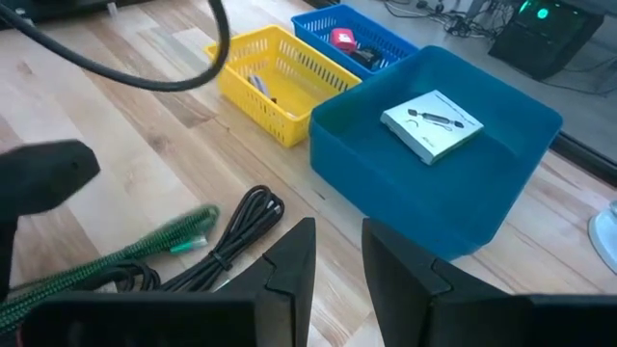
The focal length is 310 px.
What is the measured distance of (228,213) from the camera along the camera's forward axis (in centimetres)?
29.0

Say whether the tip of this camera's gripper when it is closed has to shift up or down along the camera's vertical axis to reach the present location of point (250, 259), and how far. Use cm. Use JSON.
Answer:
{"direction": "down", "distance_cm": 5.3}

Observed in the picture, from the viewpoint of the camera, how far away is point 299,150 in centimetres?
35.3

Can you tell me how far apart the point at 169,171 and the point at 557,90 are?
2.91 m

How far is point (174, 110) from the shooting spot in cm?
36.2

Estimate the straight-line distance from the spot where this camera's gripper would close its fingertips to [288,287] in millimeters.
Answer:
51

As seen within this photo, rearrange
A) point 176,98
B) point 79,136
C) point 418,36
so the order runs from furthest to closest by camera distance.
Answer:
point 418,36 > point 176,98 > point 79,136

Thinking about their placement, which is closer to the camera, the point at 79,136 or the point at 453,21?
the point at 79,136

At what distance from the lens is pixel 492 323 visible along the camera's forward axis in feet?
0.14

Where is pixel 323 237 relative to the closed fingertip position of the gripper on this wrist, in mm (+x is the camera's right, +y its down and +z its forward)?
(2, 39, 181)

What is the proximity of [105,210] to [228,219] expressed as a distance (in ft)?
0.35

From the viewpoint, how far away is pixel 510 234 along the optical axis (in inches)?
12.87

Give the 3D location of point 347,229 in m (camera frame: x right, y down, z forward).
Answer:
(0.036, 0.052, 0.300)

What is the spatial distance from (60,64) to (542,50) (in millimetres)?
2881

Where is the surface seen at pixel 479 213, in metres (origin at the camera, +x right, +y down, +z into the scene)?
(0.181, 0.041, 0.334)

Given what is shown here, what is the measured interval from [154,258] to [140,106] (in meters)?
0.19

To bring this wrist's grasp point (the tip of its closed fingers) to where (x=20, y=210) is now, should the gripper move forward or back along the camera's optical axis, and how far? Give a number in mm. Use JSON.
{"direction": "forward", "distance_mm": 53}

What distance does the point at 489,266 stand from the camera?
0.980ft

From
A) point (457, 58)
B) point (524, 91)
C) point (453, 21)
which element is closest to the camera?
point (457, 58)

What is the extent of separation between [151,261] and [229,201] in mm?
82

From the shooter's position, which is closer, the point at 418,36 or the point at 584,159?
the point at 584,159

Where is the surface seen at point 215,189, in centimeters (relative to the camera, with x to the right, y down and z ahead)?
(-9.2, 1.3, 30.4)

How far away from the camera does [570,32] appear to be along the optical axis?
2142mm

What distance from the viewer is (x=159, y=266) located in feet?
0.82

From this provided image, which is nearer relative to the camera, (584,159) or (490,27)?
(584,159)

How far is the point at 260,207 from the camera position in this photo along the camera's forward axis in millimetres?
277

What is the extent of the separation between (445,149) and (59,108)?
433 millimetres
